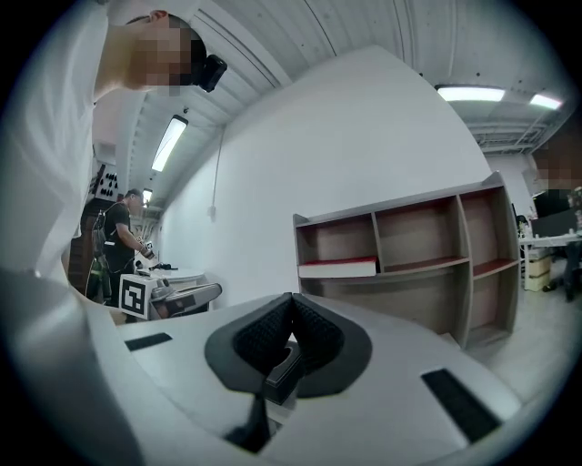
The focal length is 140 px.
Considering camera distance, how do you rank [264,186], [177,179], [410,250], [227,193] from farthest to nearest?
[177,179] > [227,193] > [264,186] > [410,250]

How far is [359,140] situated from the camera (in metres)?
0.598

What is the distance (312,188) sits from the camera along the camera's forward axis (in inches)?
28.29

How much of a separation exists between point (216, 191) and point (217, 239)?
1.743 feet

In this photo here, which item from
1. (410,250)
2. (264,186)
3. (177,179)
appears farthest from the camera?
(177,179)

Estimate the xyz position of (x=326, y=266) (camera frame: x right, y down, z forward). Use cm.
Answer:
(11.4, 12.3, 44.8)

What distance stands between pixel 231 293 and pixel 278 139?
125.2cm

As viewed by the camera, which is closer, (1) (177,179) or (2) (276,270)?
(2) (276,270)

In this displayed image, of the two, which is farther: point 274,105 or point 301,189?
point 274,105

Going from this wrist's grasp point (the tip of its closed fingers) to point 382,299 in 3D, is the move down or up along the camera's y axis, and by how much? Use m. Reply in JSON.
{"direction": "down", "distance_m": 0.228}

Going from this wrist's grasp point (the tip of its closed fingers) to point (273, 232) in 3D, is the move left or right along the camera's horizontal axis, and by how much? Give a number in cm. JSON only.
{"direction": "left", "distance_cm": 11.2}

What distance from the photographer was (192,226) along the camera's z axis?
5.380ft

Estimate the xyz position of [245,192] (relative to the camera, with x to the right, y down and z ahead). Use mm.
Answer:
(-370, -295, 1033)

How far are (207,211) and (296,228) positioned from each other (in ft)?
3.879

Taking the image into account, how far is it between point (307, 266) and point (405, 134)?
769 millimetres

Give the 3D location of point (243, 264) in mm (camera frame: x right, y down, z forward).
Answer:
(-360, 250, 949)

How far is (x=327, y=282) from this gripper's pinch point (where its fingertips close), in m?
0.548

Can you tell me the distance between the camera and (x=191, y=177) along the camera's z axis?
6.630 ft

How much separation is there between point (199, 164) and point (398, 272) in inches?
105.87

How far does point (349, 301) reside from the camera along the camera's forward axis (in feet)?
1.740

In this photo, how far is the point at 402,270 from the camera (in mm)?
360

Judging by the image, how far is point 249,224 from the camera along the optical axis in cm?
95.5

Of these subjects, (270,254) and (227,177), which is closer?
(270,254)

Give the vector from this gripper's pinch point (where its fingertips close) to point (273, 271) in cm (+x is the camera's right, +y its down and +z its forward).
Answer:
(-11.0, 19.5, 68.6)

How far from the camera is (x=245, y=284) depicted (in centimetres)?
91.6

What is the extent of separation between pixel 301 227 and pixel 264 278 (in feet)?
1.447

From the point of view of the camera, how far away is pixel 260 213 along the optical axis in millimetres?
909
